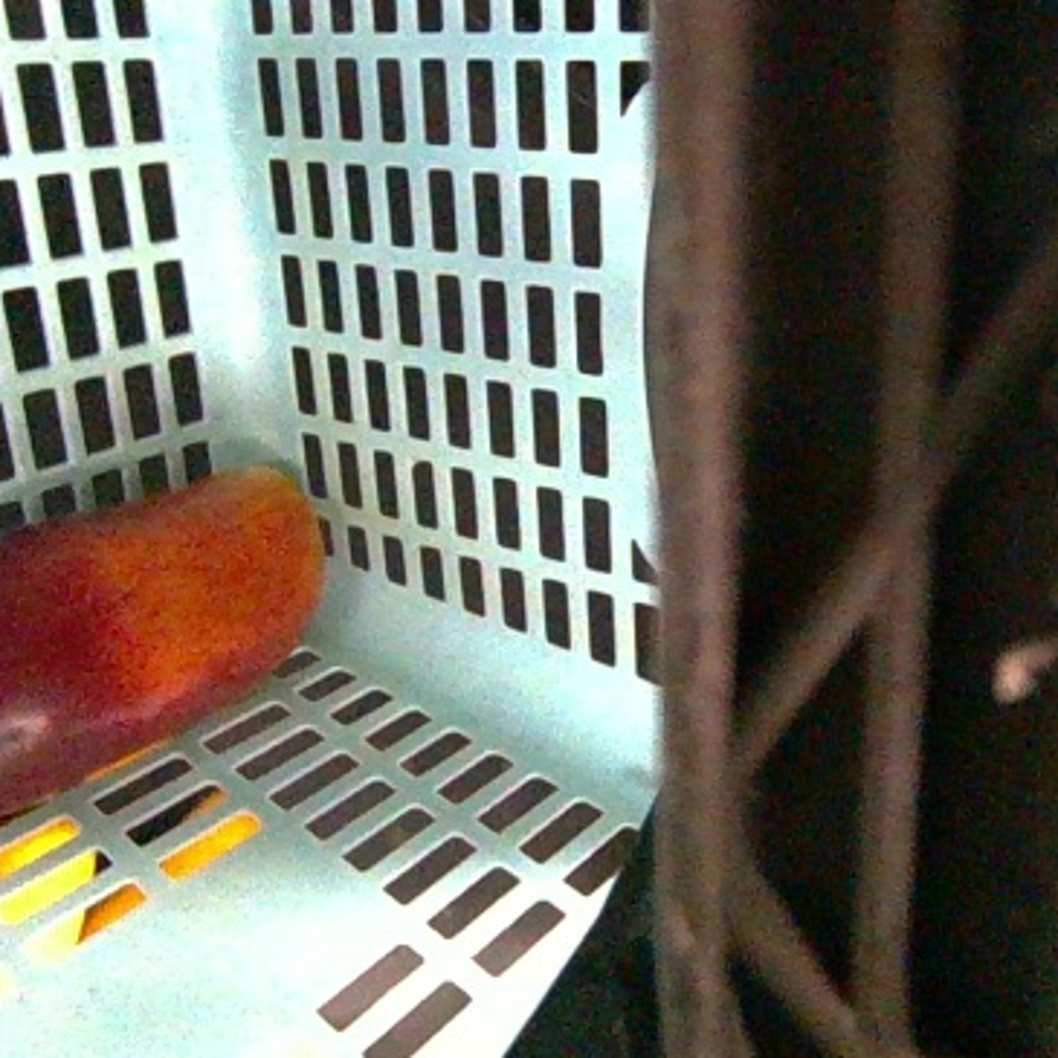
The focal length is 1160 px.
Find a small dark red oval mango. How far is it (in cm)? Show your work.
Pixel: (88, 639)
Edges: (36, 526), (146, 747)
Size in pixels = sqrt((146 - 36)^2 + (747 - 526)^2) = 247 px
Physical size: about 5.9 cm
Distance from the camera = focal length * physical size / size in pixels = 1160 * 5.9 / 247 = 27.7 cm
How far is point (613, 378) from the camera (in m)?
0.270
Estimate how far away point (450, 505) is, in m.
0.308
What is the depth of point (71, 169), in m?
0.287
